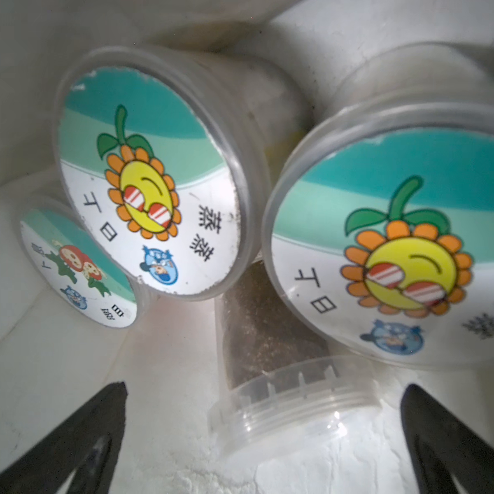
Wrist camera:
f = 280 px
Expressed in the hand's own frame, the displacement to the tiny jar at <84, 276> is 10 centimetres left, 1 centimetre up and 6 centimetres forward.
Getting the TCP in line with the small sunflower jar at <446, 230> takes 4 centimetres right and 6 centimetres up.
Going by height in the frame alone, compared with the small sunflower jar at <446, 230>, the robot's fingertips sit lower.
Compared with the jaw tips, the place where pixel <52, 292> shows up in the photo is higher.
